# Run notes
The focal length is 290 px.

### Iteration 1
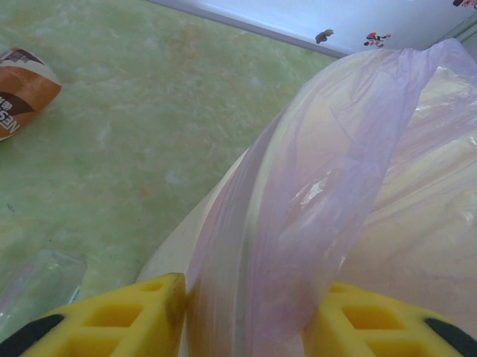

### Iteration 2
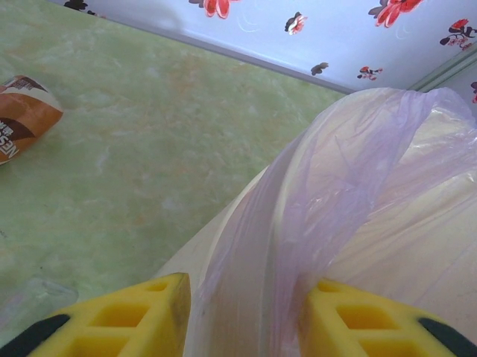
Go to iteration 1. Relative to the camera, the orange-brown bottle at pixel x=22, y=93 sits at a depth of 28.6 centimeters.
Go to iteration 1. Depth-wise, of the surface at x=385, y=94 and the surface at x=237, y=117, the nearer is the surface at x=385, y=94.
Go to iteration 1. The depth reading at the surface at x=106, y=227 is 33.0 centimeters.
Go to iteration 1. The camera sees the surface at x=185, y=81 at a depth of 45.3 centimeters.
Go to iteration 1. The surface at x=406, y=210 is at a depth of 20.1 centimeters.
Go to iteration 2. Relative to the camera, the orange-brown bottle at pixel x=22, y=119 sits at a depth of 28.8 centimeters.
